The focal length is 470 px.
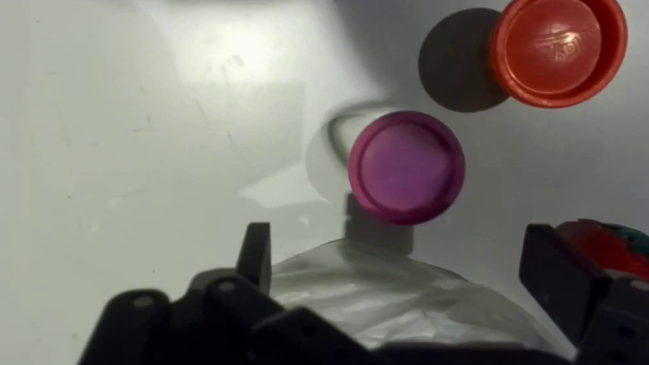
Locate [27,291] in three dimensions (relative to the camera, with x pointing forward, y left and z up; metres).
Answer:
(0.303, 0.194, -0.071)

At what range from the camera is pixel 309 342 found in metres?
0.089

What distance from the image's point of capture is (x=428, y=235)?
27.0cm

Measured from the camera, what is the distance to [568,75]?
19.6 centimetres

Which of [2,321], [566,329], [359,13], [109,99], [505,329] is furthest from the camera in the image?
[2,321]

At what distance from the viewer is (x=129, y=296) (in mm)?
107

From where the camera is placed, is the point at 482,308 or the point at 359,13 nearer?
the point at 482,308

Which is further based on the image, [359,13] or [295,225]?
[295,225]

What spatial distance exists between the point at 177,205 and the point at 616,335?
236 mm

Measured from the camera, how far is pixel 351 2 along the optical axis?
0.244 m

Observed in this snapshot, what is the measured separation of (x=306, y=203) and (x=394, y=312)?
8.2 cm

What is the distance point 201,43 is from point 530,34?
0.541 feet

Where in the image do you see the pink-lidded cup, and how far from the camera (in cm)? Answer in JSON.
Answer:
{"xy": [406, 169], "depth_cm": 20.9}

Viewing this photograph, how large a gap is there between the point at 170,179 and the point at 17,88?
105 mm

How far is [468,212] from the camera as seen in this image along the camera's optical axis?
265mm

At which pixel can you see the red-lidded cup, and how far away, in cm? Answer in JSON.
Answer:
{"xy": [560, 44], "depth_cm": 19.5}

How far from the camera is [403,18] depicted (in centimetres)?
24.4

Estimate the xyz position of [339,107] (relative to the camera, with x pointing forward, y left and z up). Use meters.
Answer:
(0.257, -0.008, 0.041)

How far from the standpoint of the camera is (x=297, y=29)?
25.0 centimetres
